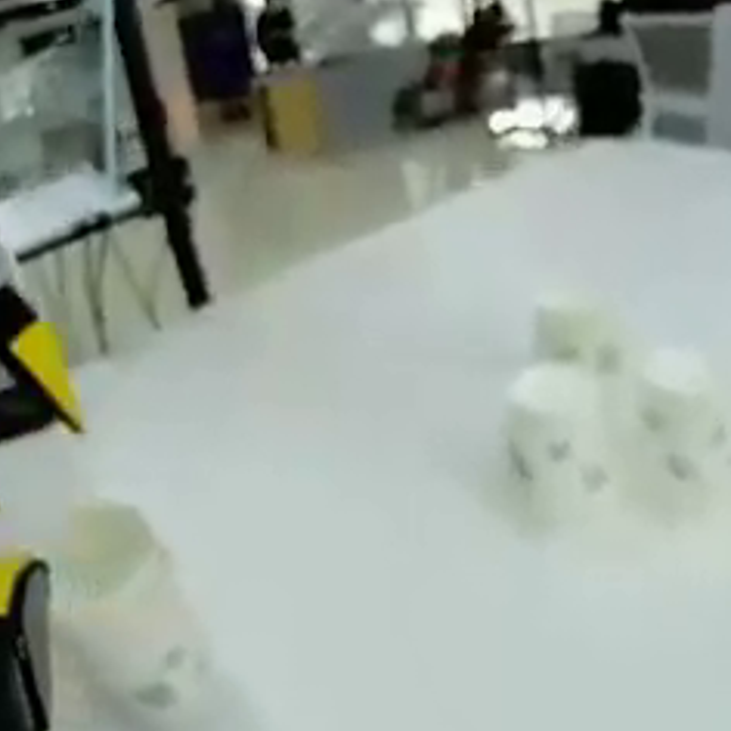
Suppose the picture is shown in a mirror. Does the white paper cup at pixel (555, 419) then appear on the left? yes
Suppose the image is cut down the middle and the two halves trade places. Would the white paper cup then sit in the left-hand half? yes
